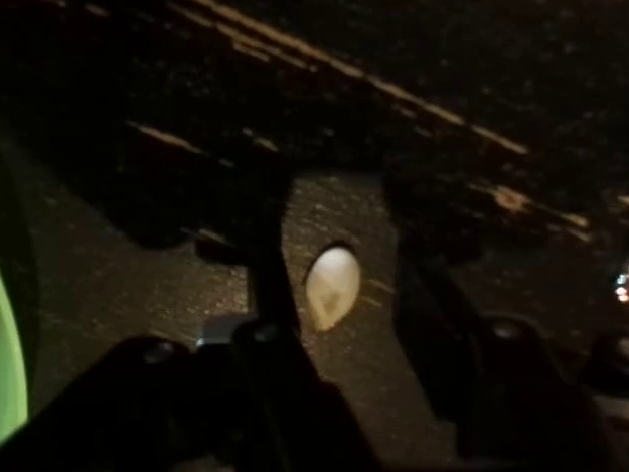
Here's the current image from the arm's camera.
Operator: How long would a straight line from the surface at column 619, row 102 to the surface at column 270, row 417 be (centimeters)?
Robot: 11.2
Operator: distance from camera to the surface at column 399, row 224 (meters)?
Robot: 0.172
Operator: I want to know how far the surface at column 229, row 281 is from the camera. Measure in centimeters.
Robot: 17.3
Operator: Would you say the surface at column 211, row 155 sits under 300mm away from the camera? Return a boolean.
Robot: true
